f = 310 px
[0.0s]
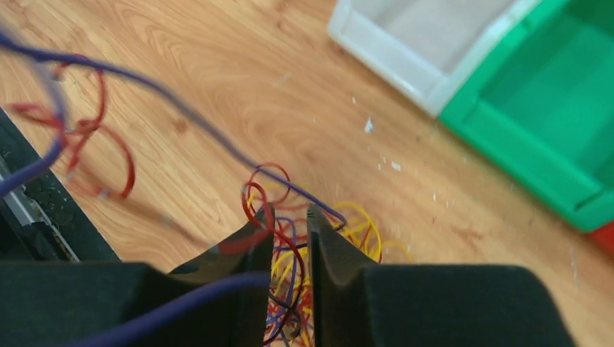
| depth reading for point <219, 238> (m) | 0.257 |
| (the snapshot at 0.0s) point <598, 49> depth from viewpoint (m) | 0.265 |
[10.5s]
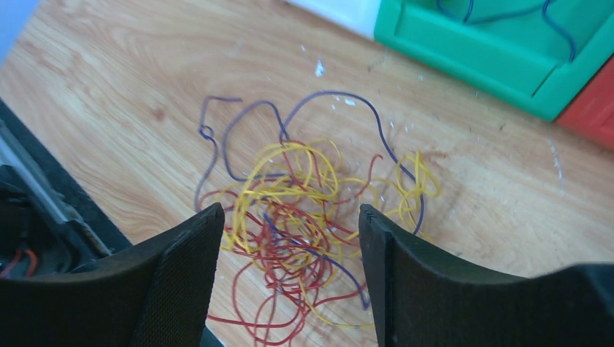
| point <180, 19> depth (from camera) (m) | 0.340 |
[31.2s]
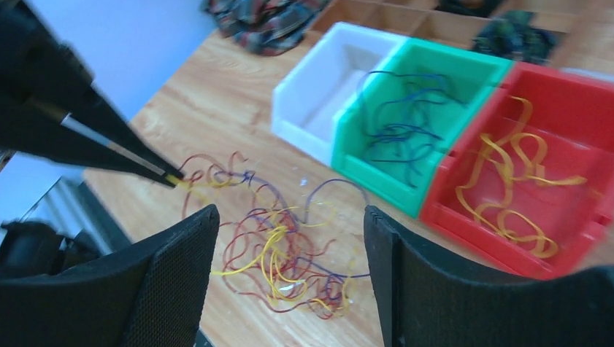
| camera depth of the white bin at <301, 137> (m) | 0.420 |
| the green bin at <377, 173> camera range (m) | 0.345 |
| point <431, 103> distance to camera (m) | 0.412 |
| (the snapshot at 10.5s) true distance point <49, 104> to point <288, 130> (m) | 0.348 |
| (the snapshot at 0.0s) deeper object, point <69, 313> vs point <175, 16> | point <175, 16> |
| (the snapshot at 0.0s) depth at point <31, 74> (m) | 0.337 |
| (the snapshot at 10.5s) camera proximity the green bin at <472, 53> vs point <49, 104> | green bin at <472, 53> |
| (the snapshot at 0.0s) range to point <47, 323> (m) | 0.029 |
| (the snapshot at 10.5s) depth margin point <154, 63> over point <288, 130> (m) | 0.079 |
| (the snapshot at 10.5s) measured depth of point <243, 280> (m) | 0.247 |
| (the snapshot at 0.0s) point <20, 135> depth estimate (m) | 0.316 |
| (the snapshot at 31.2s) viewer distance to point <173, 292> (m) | 0.095 |
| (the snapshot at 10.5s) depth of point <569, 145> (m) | 0.189 |
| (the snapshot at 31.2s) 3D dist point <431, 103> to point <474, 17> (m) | 0.118 |
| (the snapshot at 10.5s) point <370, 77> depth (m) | 0.245 |
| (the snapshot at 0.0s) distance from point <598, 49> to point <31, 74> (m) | 0.553 |
